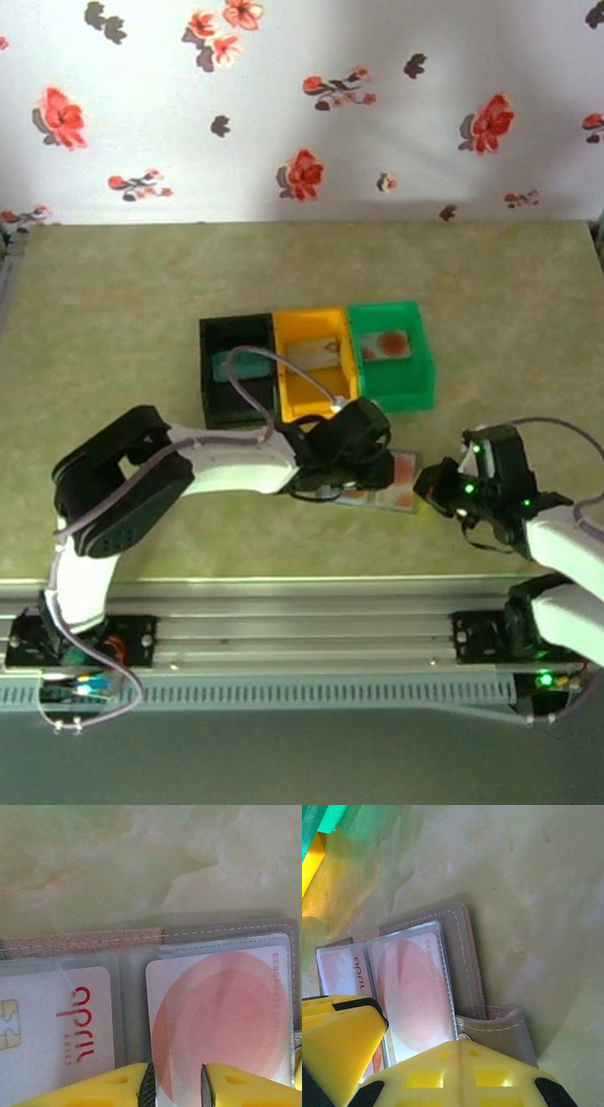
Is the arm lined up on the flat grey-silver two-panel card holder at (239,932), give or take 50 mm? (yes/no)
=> Yes
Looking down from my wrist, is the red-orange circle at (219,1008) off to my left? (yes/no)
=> No
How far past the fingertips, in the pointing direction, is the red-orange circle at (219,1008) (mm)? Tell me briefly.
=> Looks like 13 mm.
